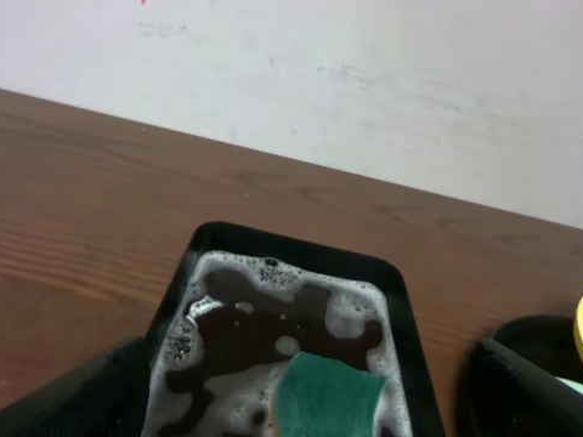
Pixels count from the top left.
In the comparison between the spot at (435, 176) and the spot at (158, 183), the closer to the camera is the spot at (158, 183).
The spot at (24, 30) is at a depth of 514 millimetres.
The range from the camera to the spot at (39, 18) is 506 millimetres.
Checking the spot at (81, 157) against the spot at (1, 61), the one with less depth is the spot at (81, 157).
